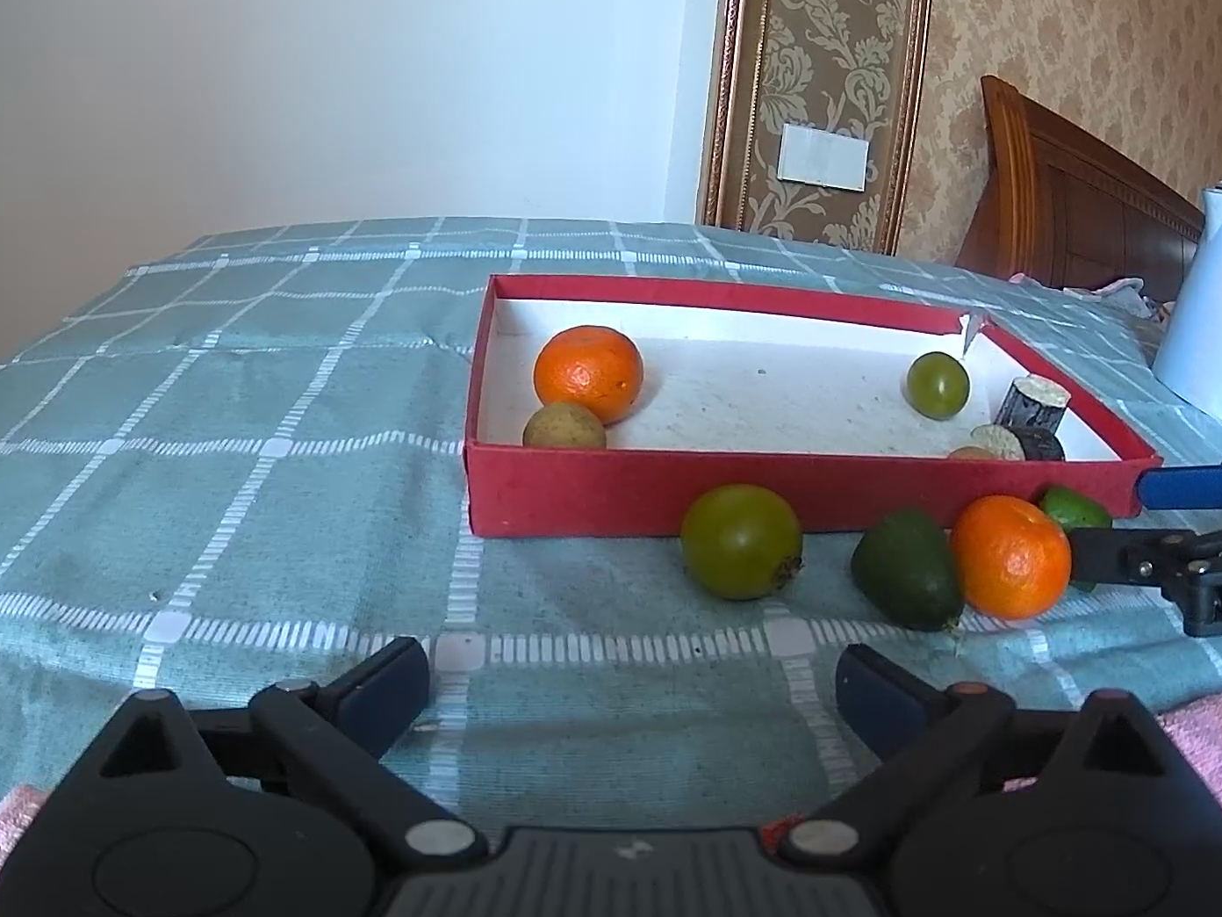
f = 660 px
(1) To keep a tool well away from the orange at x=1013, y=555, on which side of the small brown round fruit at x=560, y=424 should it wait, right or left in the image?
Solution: left
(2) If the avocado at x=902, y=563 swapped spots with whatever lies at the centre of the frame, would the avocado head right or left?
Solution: left
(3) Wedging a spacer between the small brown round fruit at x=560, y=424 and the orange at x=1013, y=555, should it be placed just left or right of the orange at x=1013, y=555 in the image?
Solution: left
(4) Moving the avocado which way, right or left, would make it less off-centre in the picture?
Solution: left
